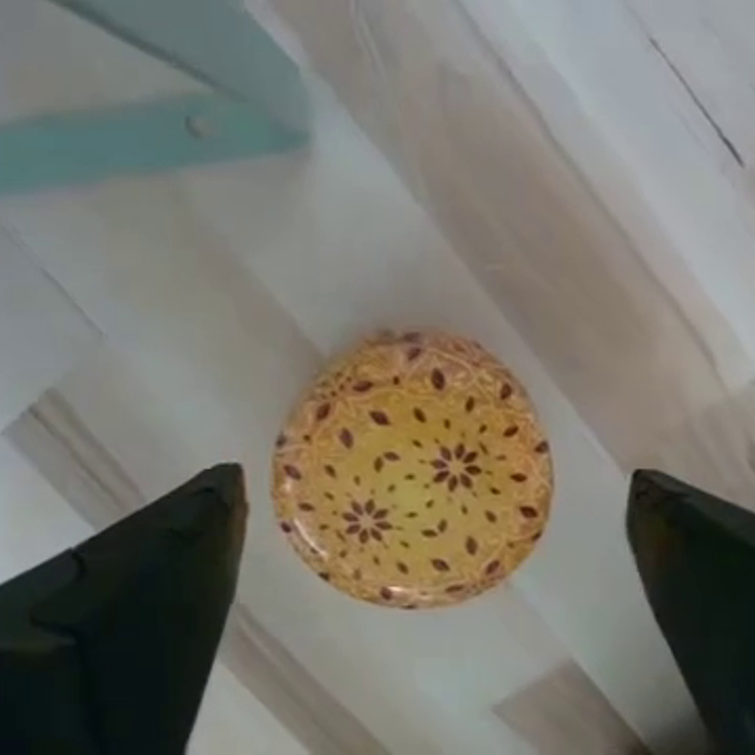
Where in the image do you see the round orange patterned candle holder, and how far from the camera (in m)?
(415, 472), 0.15 m
